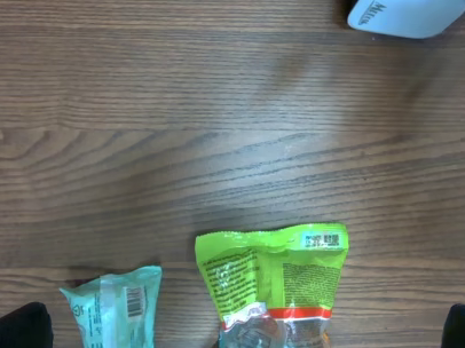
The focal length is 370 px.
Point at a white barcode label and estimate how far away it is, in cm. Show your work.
Position in the image: (134, 293)
Edges: (134, 288), (136, 320)
Span in pixels = √((136 - 134)² + (320 - 288)²) = 32 px
Real span ≈ 2.6 cm
Depth = focal length · real span / span in pixels = 370 · 2.6 / 32 = 30.1 cm
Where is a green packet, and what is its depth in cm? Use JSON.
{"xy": [111, 301], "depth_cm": 30.9}
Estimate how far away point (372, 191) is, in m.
0.356
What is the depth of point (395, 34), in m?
0.344
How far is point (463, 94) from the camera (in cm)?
36.0
